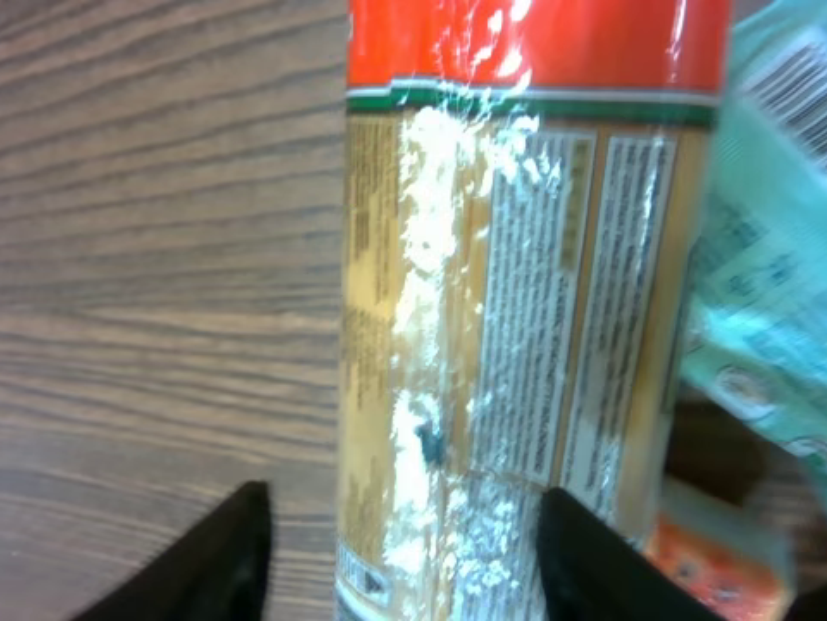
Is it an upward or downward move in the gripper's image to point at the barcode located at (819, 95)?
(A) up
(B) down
A
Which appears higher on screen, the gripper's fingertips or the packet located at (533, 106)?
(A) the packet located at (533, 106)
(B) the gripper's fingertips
A
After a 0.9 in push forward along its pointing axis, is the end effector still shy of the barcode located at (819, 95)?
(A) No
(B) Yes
B
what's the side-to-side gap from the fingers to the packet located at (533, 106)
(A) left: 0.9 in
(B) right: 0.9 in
B
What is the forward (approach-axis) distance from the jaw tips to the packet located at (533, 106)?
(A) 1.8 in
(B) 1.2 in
B
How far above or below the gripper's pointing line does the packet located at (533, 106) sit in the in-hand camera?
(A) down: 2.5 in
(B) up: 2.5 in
B
